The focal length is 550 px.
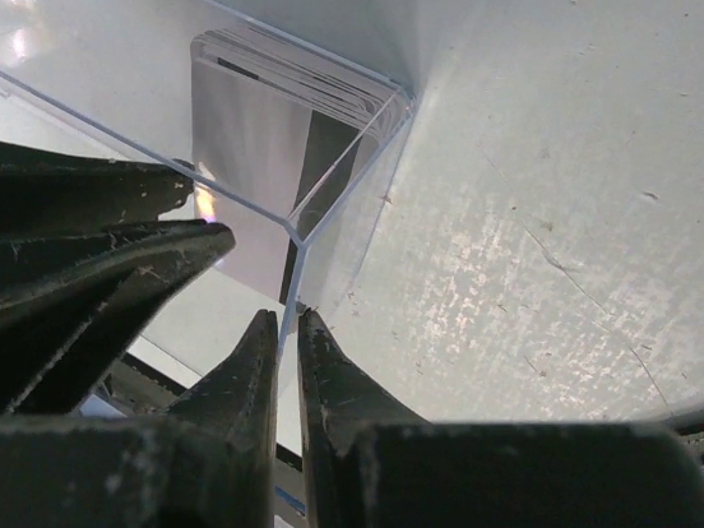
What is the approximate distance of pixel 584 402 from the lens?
0.646 ft

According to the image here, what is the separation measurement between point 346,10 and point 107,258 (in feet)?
0.285

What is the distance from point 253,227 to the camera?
17.4 centimetres

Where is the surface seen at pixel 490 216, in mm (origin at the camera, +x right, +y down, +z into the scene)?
(39, -14, 163)

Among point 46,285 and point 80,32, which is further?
point 80,32

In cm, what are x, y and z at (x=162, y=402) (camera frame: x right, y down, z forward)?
(-15.2, 11.1, 42.5)

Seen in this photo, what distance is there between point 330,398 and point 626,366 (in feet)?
0.413

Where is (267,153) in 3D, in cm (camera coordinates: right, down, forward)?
(-2.4, -3.1, 15.1)

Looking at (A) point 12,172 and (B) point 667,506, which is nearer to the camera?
(B) point 667,506

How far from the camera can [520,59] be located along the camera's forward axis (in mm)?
130

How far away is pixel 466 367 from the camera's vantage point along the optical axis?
216 mm

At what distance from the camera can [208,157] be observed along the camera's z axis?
16.4 centimetres

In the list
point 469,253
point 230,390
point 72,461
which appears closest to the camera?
point 72,461

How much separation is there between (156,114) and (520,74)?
0.134m

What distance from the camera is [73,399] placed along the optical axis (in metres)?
0.148

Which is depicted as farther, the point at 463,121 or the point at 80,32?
the point at 80,32

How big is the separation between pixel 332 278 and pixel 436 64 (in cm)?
10.2

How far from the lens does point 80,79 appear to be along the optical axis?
0.208 meters

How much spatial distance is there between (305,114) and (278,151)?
0.053 ft

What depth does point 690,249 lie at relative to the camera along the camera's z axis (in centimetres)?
14.2

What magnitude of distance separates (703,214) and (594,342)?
0.182ft

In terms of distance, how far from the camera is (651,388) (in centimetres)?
17.8

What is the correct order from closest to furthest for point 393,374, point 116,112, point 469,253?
point 469,253 → point 116,112 → point 393,374
